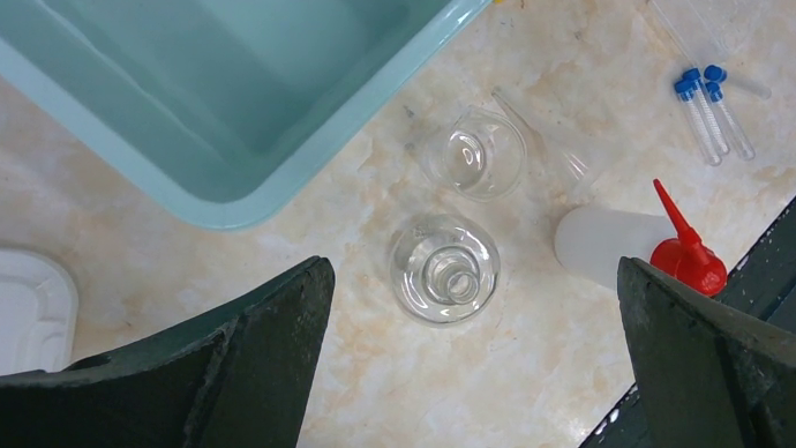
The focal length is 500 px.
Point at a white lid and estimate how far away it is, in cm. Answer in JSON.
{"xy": [24, 286], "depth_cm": 30.3}
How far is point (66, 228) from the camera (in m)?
0.315
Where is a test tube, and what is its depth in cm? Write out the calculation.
Position in the image: (686, 87)
Edge pixels: (682, 80), (717, 164)
Span in the image = √((717 - 682)² + (164 - 80)²) = 91 px
True span ≈ 8.5 cm
Distance from the camera = focal length × true span / span in the image = 500 × 8.5 / 91 = 46.7 cm
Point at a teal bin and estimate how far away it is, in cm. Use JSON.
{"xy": [211, 46], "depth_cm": 32.8}
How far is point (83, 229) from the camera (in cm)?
31.8
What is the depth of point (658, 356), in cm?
11.6
